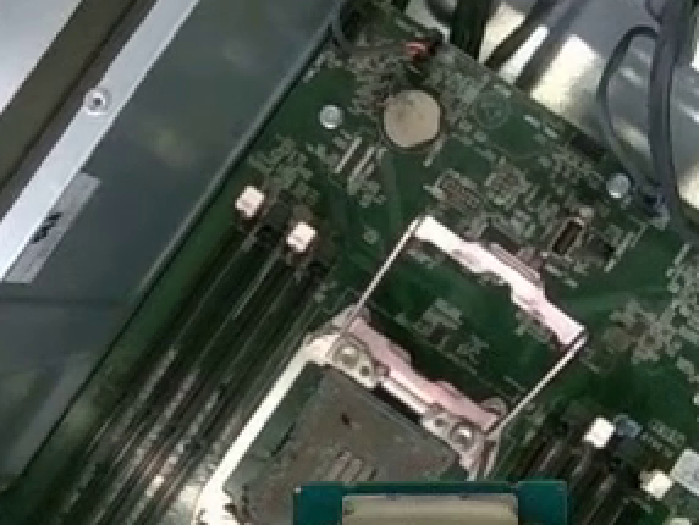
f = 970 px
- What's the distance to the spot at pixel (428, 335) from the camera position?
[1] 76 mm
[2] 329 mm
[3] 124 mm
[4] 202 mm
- [2]
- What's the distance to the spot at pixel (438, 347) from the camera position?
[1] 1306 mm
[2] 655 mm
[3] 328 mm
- [3]
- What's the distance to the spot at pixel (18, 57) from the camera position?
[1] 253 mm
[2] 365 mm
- [2]
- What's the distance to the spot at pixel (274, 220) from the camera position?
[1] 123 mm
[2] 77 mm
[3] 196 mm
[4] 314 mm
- [4]
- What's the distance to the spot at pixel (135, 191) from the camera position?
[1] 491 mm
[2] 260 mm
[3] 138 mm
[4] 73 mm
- [2]
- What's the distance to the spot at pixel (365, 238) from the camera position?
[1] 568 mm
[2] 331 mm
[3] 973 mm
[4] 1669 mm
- [2]
